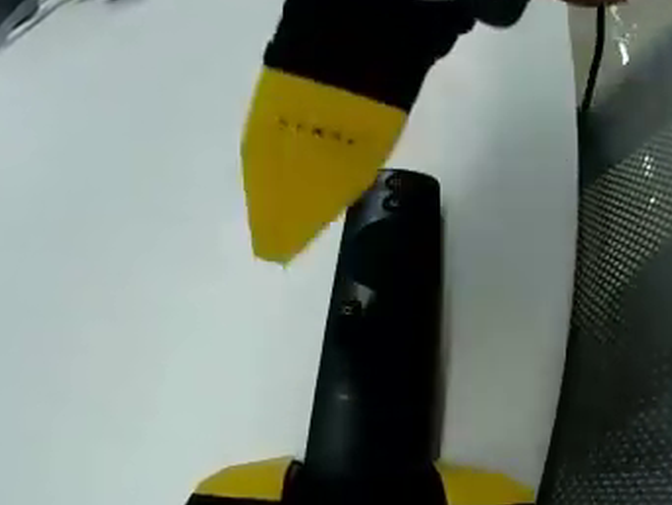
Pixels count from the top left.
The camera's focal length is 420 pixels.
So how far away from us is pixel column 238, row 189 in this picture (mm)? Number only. 190
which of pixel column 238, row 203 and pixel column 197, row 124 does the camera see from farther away pixel column 197, row 124
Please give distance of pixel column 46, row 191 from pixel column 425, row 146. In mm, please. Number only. 221
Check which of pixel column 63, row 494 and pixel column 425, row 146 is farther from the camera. pixel column 425, row 146
